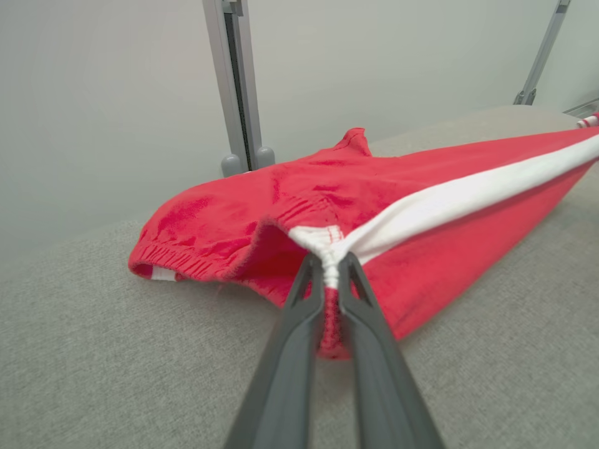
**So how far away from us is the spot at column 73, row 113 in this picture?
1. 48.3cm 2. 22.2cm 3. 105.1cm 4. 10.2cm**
1.

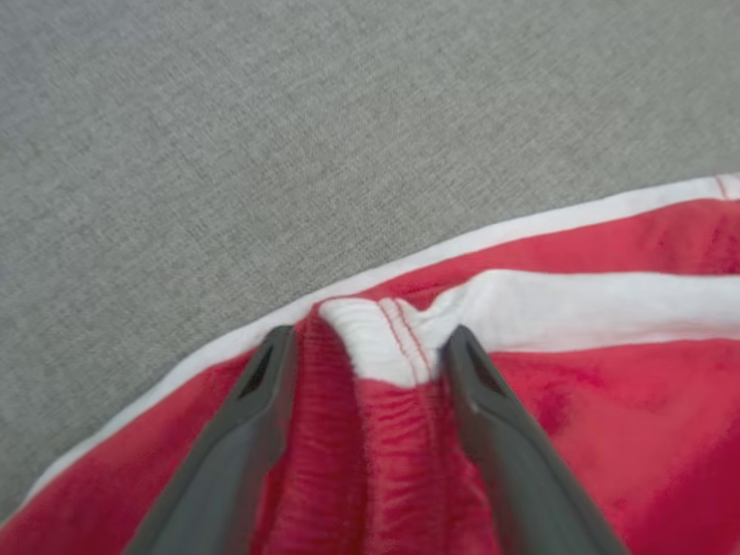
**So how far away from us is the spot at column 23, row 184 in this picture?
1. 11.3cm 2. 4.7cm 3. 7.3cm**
1.

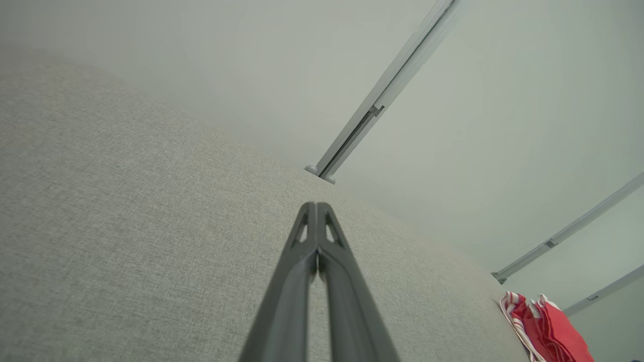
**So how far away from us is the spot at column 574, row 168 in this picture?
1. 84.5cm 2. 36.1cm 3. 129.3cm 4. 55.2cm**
1.

